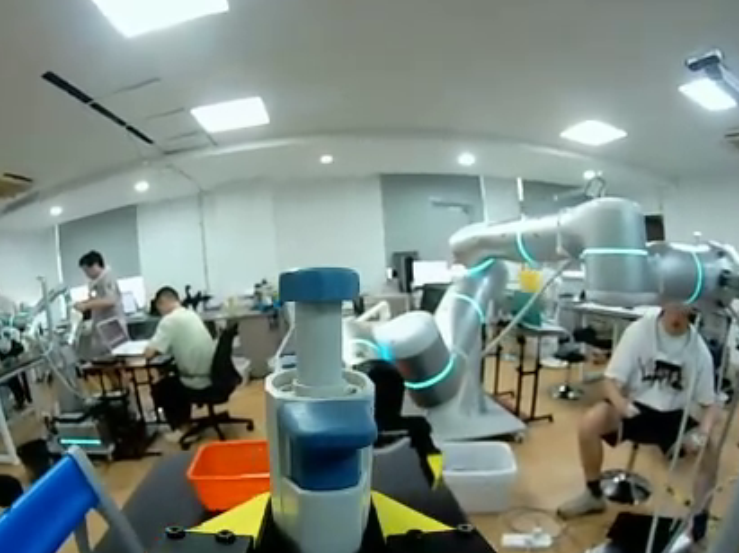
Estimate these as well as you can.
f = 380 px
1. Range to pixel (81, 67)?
1.557 metres
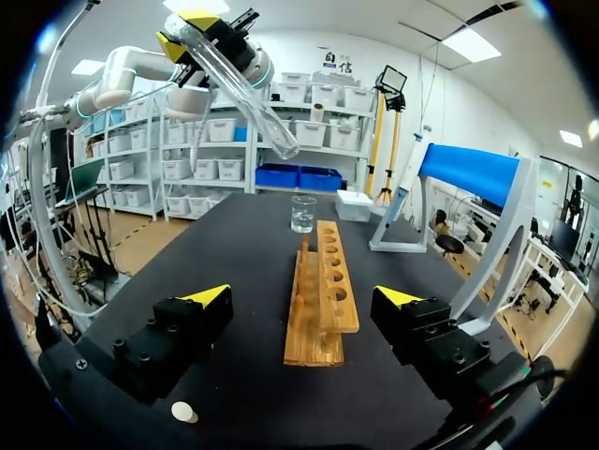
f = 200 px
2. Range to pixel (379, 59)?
1.787 metres
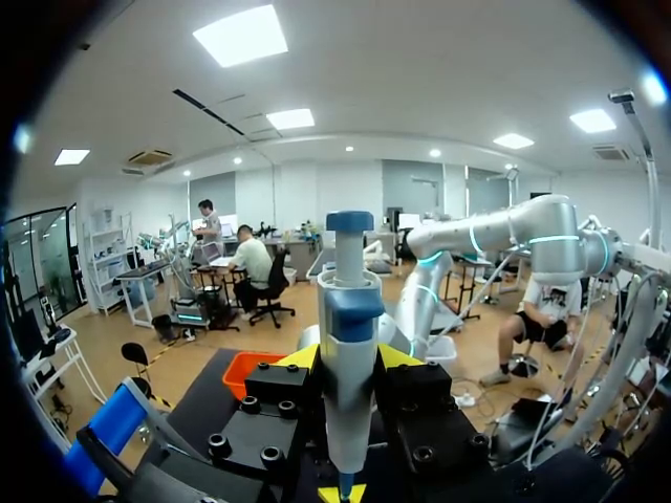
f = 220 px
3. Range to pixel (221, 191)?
5.108 metres
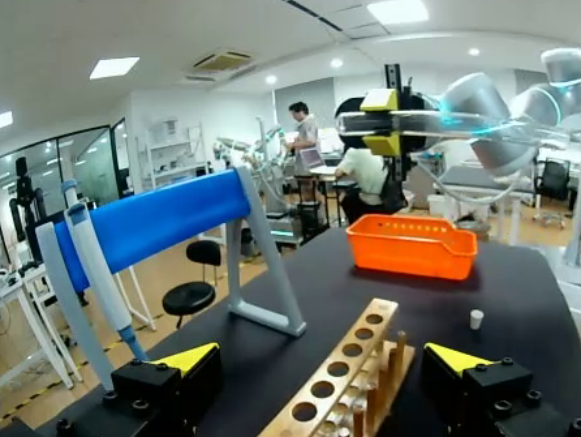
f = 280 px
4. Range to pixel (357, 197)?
2.629 metres
